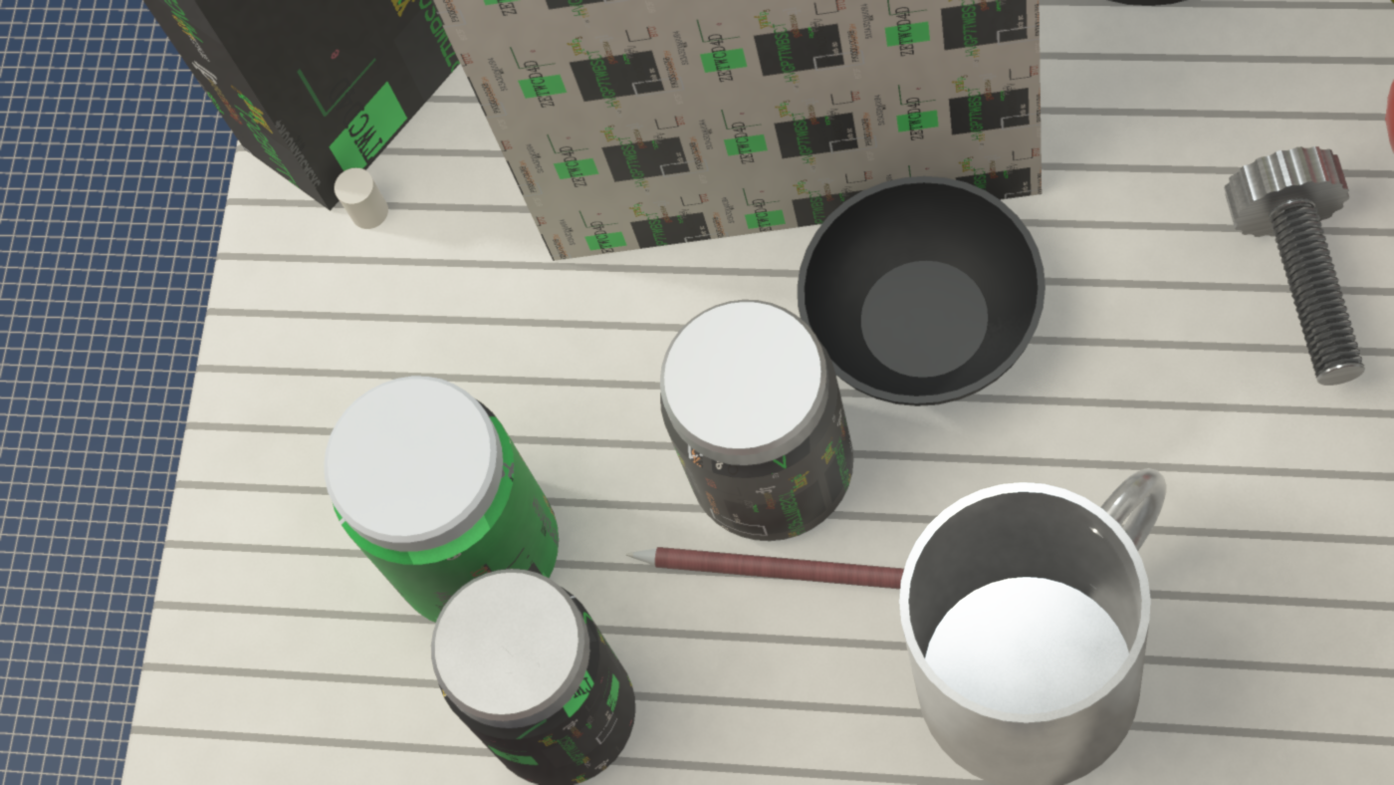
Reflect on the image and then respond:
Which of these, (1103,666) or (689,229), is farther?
(689,229)

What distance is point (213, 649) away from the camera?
100.9 cm

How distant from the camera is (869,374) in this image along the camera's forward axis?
1001 millimetres

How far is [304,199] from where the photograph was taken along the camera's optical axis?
108.2 cm

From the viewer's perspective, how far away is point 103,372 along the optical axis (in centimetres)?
203.4

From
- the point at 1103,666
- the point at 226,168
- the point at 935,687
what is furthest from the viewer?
the point at 226,168

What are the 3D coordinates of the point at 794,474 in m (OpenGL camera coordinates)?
(0.037, -0.032, -0.923)

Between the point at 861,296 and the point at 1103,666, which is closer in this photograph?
the point at 1103,666

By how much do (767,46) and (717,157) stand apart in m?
0.088

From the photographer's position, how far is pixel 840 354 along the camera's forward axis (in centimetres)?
100.1

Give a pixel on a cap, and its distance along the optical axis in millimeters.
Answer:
[361,198], 1048 millimeters

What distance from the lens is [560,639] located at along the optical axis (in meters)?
0.875

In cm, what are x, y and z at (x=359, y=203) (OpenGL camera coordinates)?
(-14.7, 8.2, -104.9)

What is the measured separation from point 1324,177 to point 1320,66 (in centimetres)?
8.8

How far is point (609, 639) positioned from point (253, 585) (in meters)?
0.156

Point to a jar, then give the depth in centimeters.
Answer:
(435,491), 89.6 centimeters

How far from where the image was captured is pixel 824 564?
97.7 centimetres

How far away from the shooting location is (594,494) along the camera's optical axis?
1011 mm

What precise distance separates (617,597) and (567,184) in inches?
6.73
